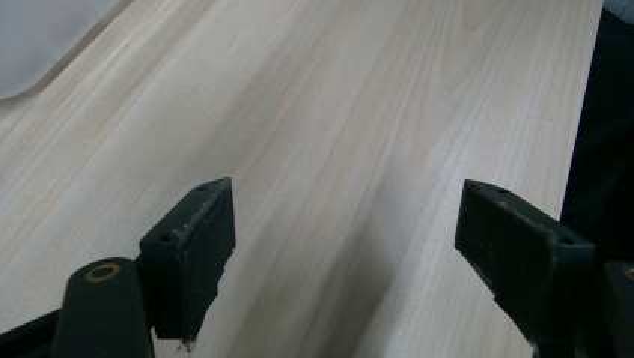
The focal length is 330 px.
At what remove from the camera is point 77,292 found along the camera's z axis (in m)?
0.052

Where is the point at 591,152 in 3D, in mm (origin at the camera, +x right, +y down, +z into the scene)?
(178, -17, 210)

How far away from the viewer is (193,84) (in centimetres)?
14.2

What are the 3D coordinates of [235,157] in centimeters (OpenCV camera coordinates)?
(-3.3, -0.9, 13.5)

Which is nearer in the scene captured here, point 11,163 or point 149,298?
point 149,298

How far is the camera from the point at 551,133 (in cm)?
15.8

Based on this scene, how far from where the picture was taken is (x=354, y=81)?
0.153m

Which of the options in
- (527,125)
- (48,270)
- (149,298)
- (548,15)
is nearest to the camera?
(149,298)

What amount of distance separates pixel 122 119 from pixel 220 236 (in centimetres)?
8.5

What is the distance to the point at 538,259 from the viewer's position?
0.067 meters

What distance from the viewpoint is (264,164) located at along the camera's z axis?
0.135 m

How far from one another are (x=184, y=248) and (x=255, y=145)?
79mm

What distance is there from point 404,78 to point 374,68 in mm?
15

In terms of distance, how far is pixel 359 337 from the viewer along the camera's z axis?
0.394 feet

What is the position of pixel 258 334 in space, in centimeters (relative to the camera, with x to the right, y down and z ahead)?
(-2.1, 5.6, 11.6)

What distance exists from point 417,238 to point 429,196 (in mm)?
19

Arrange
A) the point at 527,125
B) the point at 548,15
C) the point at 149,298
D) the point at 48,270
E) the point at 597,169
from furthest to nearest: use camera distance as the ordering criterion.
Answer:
1. the point at 597,169
2. the point at 548,15
3. the point at 527,125
4. the point at 48,270
5. the point at 149,298

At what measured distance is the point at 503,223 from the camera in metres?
0.077

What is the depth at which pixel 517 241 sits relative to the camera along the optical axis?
0.073 metres

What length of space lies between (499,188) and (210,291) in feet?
0.251

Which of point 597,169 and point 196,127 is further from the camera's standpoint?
point 597,169

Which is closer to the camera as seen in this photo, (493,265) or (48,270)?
(493,265)

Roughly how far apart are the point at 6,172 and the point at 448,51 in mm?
197
